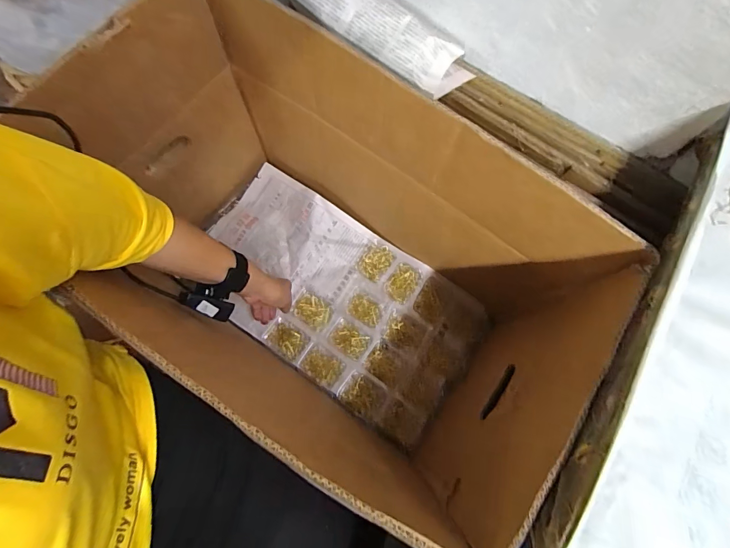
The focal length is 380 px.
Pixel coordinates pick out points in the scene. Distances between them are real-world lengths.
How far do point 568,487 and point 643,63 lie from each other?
40.2cm

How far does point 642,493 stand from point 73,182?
47.8 cm

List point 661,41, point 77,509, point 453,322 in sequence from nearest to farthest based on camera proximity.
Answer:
point 77,509 → point 661,41 → point 453,322

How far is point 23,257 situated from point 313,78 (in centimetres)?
36.2

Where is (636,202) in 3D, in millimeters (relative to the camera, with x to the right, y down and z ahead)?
(331, -88, 446)

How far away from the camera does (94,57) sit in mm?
388

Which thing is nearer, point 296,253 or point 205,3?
point 205,3

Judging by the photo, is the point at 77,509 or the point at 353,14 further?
the point at 353,14

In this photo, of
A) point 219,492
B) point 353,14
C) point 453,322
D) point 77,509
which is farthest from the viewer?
point 453,322

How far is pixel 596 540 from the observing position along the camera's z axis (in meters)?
0.263

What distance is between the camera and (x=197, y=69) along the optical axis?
50.2cm

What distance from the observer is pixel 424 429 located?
70.2 cm

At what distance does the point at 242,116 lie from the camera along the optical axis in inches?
25.34

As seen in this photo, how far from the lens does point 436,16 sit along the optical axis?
45.8cm

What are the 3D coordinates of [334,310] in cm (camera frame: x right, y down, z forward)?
(-6.0, 7.0, 74.4)

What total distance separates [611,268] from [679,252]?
83mm

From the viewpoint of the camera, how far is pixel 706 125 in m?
0.378

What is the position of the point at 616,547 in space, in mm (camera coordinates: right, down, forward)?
(174, 188, 262)

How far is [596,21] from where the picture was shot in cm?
36.1

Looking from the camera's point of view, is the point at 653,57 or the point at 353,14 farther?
the point at 353,14

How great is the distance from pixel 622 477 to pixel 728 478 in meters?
0.080

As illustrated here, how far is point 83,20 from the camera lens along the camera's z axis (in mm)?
434

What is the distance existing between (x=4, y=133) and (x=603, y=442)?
0.480m
